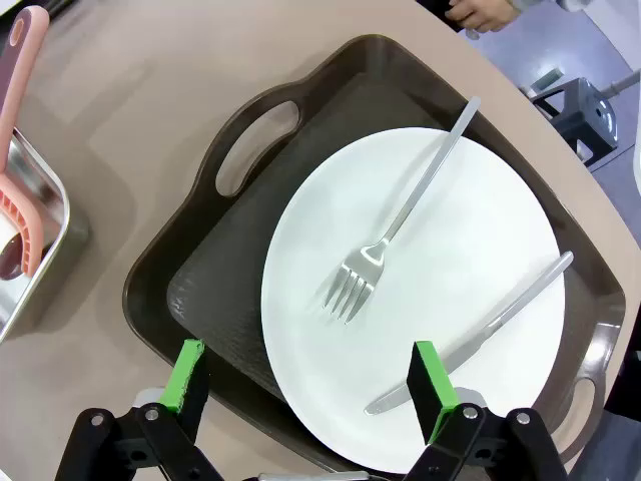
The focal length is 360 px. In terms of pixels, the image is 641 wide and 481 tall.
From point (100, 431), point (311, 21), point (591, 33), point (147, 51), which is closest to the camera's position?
point (100, 431)

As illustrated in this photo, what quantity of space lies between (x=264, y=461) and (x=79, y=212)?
219 millimetres

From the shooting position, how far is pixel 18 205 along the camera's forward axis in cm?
16.7

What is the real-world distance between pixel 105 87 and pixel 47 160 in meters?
0.07

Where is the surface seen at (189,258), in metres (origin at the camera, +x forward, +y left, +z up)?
(0.231, 0.087, -0.007)

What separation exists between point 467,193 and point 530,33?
1904mm

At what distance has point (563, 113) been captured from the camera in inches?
42.58

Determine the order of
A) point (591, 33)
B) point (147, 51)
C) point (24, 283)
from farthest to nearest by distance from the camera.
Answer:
point (591, 33)
point (147, 51)
point (24, 283)

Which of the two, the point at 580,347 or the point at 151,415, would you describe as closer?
the point at 151,415

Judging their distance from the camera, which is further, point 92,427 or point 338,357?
point 338,357

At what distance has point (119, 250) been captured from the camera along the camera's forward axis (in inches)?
8.83

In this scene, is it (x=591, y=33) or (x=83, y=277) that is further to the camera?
(x=591, y=33)

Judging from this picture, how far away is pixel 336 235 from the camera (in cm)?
23.3

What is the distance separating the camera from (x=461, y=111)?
0.892ft

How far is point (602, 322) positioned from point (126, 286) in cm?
42.4

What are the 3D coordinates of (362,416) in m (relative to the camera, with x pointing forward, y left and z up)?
(0.225, -0.027, -0.114)

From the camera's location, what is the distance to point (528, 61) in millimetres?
1422

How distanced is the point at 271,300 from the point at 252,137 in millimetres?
118

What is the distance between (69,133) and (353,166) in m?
0.22

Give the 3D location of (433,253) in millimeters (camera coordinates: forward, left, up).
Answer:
(252, -80, -4)

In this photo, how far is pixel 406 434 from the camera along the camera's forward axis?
0.750 ft

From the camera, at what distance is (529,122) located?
31.2cm

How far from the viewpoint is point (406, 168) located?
246 mm
